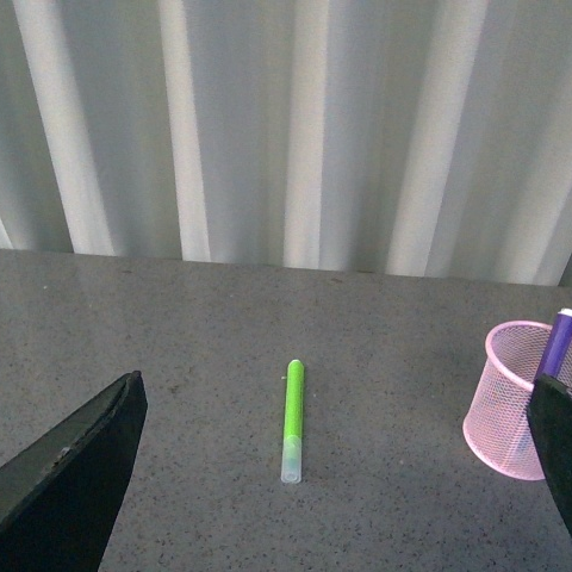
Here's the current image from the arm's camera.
**Question:** on the wrist cam picture how far up or down is the green marker near x=293, y=410 from where the fingers aim
**Answer:** 9.3 inches down

